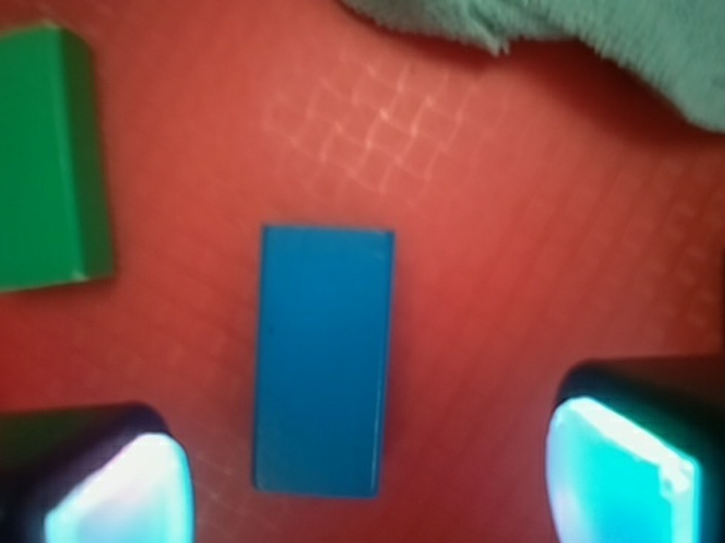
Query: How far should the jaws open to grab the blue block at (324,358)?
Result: Approximately 0.029 m
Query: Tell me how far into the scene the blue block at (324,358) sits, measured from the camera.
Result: Approximately 0.108 m
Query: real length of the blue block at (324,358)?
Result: Approximately 0.061 m
